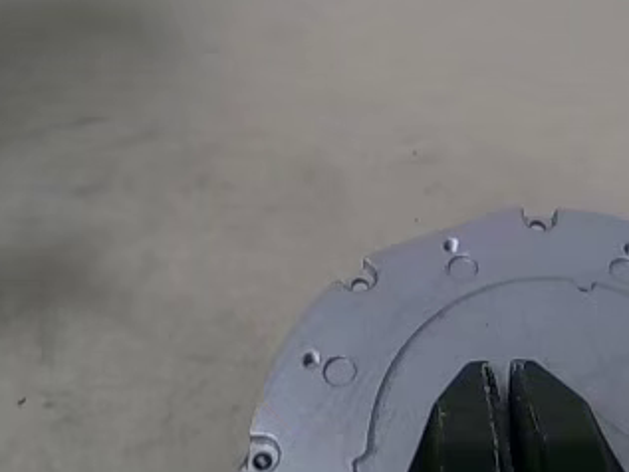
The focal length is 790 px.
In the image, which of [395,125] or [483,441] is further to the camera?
[395,125]

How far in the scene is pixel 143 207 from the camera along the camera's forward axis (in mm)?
174

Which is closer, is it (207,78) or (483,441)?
(483,441)

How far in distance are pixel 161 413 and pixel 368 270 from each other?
0.056 metres

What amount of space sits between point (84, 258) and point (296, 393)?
79mm

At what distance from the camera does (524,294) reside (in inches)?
4.17

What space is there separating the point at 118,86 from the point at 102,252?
5.0cm

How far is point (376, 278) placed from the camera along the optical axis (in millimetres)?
110

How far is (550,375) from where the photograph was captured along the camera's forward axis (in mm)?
92

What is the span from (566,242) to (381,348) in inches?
1.22

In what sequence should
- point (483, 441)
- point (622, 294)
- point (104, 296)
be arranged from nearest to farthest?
point (483, 441) → point (622, 294) → point (104, 296)

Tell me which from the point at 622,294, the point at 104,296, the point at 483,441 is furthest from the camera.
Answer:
the point at 104,296

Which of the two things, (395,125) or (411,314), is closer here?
(411,314)

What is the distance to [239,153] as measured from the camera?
0.182 meters

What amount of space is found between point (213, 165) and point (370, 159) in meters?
0.035

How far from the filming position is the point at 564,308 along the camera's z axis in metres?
0.104

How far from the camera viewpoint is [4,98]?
0.649 feet

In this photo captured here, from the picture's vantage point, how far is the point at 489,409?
0.085m

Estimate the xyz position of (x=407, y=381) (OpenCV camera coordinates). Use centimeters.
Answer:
(1.2, 1.9, 10.2)

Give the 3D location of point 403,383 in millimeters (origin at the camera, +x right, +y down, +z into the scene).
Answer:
(12, 19, 102)

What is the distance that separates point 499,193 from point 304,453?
9.0 cm

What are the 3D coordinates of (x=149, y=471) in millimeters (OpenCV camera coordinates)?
(-28, 41, 139)

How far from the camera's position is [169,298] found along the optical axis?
160 mm
